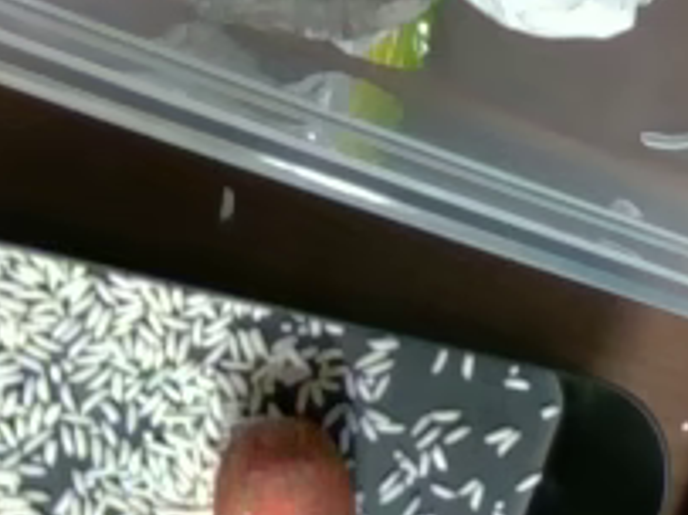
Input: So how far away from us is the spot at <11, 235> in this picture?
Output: 9.2 in from the camera.
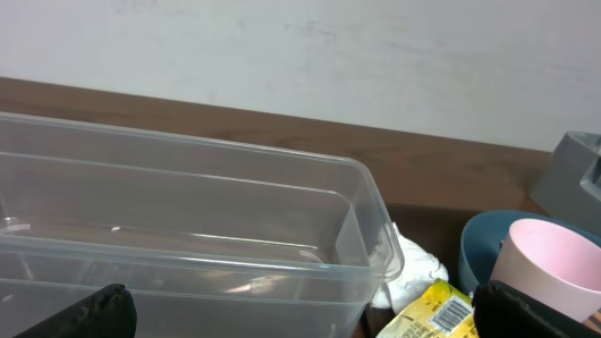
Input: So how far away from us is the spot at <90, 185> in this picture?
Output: 12.1 in from the camera.
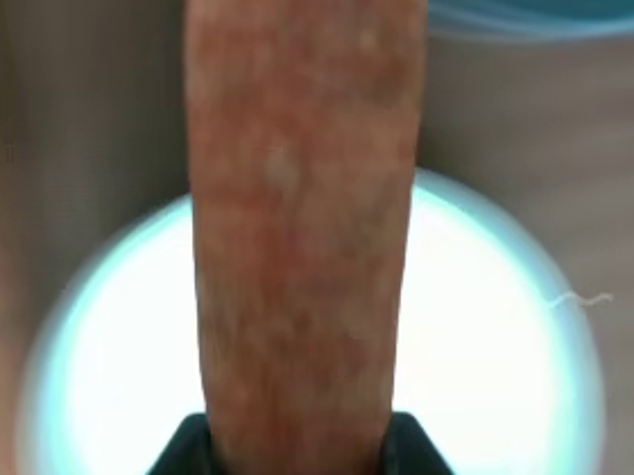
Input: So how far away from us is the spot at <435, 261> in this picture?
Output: 8.0 in from the camera.
